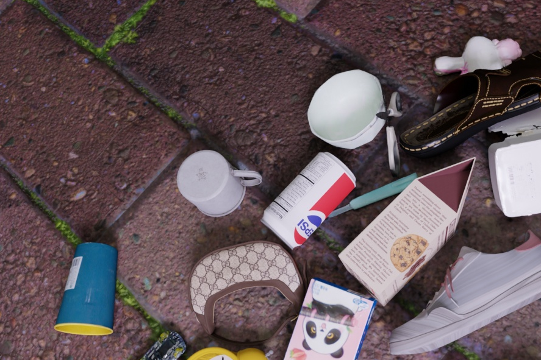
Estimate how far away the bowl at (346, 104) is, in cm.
80.8
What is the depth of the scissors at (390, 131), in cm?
76.8
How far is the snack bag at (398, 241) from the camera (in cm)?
72.7
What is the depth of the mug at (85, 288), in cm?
80.3
